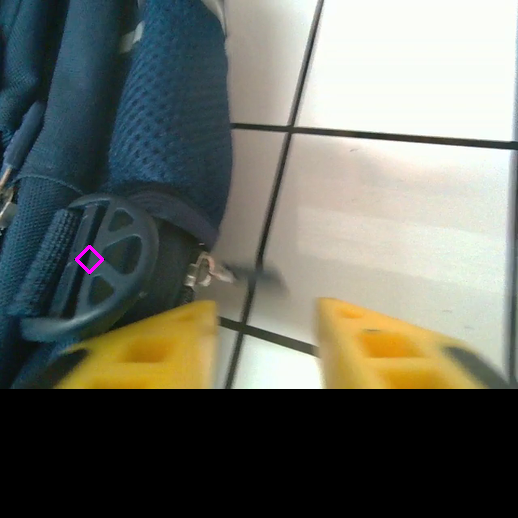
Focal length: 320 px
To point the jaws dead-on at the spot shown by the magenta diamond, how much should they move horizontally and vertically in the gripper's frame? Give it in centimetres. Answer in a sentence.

Before approaching the spot shown by the magenta diamond, the arm must first move 4.0 centimetres to the left and 2.8 centimetres up.

